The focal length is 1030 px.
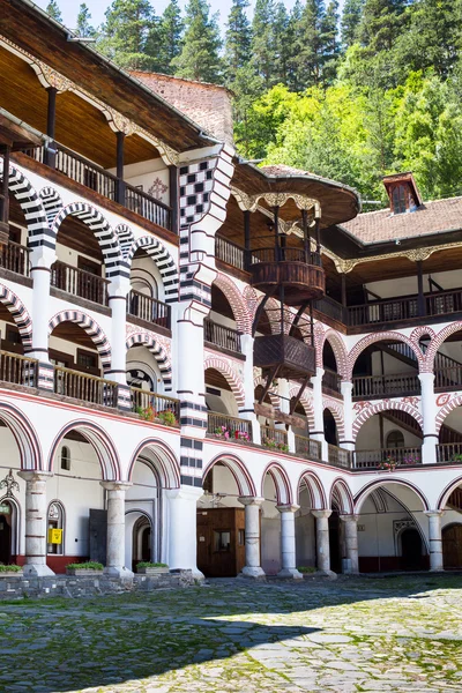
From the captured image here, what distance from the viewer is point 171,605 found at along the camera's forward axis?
48.9 ft

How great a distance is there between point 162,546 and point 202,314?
5.35m

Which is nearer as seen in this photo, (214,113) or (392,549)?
(214,113)

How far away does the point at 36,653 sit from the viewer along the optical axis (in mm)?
9219

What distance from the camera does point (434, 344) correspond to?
3088 cm

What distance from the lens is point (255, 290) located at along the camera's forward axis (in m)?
26.9

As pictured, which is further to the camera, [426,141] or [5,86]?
[426,141]

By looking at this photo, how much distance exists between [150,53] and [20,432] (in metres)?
46.3

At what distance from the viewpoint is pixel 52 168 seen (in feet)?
65.0

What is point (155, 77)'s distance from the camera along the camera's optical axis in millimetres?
27109

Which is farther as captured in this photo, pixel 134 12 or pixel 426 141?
pixel 134 12

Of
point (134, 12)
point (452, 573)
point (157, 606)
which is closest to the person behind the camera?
point (157, 606)

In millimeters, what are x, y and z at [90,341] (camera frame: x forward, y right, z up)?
(23609, -3221, 119)

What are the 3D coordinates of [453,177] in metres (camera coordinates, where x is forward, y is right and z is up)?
(42.97, 9.29, 7.07)

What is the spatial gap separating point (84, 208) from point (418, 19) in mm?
38240

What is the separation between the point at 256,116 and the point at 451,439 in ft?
97.8

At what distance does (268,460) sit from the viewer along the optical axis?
87.0 ft

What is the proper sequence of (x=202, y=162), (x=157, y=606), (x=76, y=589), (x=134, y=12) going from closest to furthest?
1. (x=157, y=606)
2. (x=76, y=589)
3. (x=202, y=162)
4. (x=134, y=12)

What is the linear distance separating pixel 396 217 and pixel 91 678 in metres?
27.4

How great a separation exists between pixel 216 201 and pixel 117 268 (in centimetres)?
353

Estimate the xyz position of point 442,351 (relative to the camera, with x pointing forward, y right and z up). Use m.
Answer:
(33.41, 6.88, -0.17)

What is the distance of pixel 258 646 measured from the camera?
9750 millimetres

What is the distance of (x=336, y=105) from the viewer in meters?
55.7
